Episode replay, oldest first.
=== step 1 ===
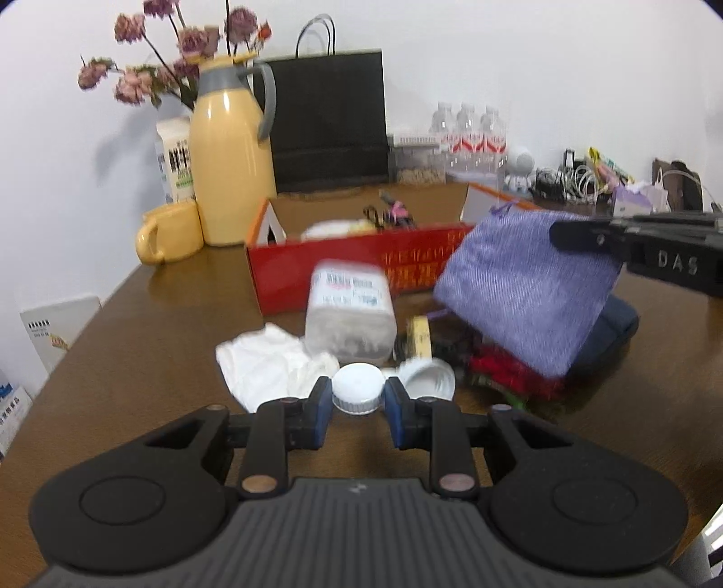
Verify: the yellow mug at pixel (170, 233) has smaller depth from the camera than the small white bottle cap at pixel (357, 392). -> No
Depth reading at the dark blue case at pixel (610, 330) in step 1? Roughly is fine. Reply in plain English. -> Measured from the camera, the dark blue case at pixel (610, 330) in step 1 is 8 inches away.
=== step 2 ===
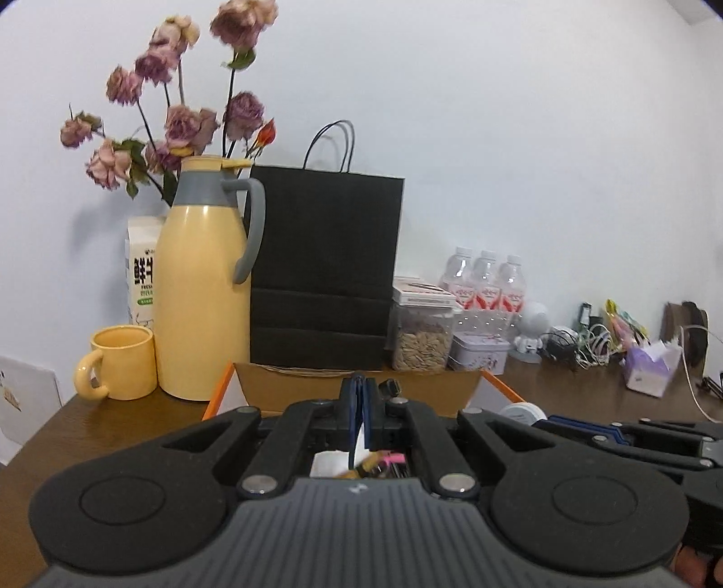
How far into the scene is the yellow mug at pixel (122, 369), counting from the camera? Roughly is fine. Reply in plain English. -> Relative to the camera, the yellow mug at pixel (122, 369) sits at a depth of 14 inches.
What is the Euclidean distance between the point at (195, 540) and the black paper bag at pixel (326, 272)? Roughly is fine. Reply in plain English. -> The estimated distance from the black paper bag at pixel (326, 272) to the point at (195, 540) is 20 inches.
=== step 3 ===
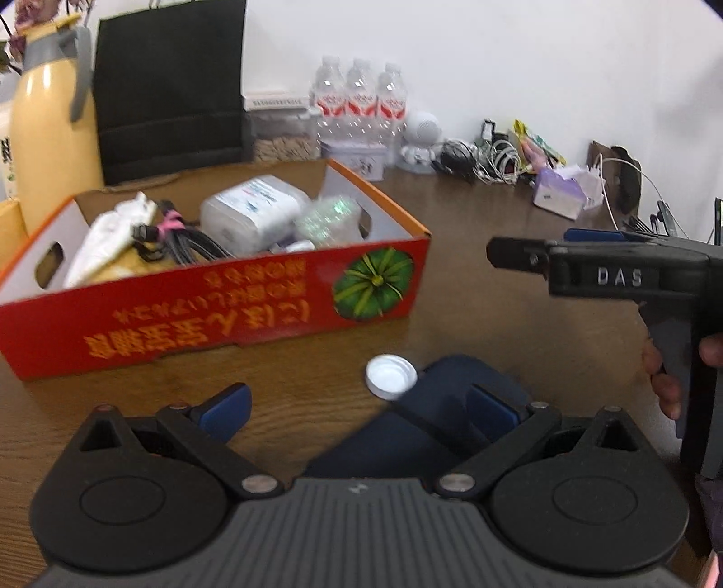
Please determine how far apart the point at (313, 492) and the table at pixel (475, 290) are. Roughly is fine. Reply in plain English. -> The distance separating the point at (313, 492) and the table at pixel (475, 290) is roughly 11 inches.
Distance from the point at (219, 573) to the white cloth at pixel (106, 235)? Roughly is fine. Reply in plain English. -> Straight-line distance, the white cloth at pixel (106, 235) to the point at (219, 573): 9 inches.
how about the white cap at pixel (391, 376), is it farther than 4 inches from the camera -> Yes
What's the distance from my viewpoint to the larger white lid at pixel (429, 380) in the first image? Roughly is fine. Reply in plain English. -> The camera is separated from the larger white lid at pixel (429, 380) in the first image by 8 inches.
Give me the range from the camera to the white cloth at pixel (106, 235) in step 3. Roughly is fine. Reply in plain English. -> The distance between the camera and the white cloth at pixel (106, 235) in step 3 comes out to 7 inches.
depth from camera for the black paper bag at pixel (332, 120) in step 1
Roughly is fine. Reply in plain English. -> Along the camera's viewing axis, the black paper bag at pixel (332, 120) in step 1 is 23 inches out.
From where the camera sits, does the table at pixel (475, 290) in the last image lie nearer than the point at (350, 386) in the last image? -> No
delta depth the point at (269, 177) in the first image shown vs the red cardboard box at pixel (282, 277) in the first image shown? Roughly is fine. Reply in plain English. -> The camera's distance to the point at (269, 177) in the first image shown is greater than its distance to the red cardboard box at pixel (282, 277) in the first image shown by 9 inches.
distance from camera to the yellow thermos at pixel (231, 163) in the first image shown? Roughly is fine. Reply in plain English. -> From the lens, the yellow thermos at pixel (231, 163) in the first image shown is about 18 inches away.
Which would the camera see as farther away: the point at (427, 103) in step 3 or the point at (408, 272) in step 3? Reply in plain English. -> As for the point at (427, 103) in step 3 and the point at (408, 272) in step 3, the farther away is the point at (427, 103) in step 3.
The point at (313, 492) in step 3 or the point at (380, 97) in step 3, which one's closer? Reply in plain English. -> Depth-wise, of the point at (380, 97) in step 3 and the point at (313, 492) in step 3, the nearer is the point at (313, 492) in step 3.
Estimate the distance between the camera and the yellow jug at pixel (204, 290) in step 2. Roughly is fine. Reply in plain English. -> Along the camera's viewing axis, the yellow jug at pixel (204, 290) in step 2 is 15 inches out.
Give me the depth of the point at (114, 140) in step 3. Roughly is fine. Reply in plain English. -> From where the picture was taken, the point at (114, 140) in step 3 is about 15 inches away.
